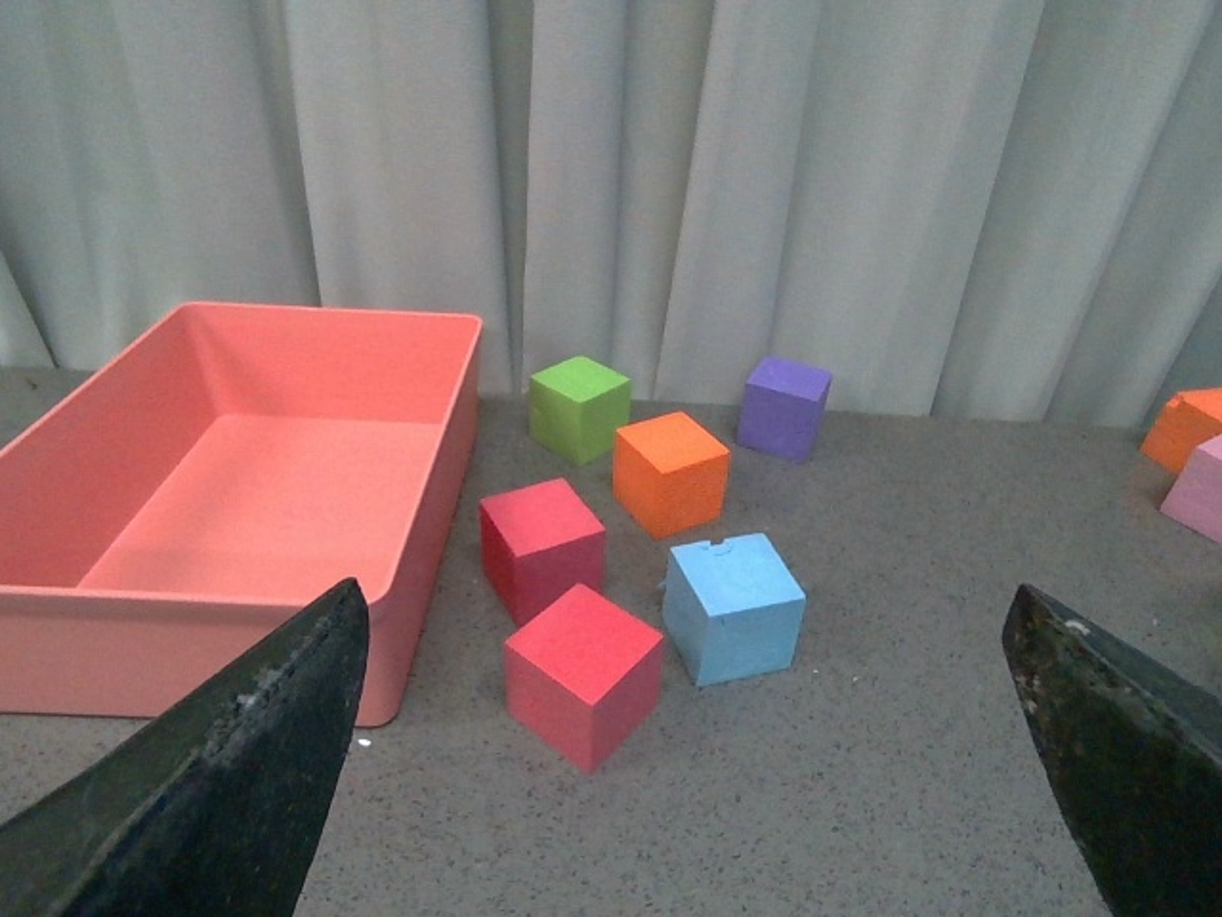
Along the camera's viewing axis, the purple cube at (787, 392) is 624 millimeters out.
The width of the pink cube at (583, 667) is 82 millimeters.
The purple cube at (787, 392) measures 67 millimeters across.
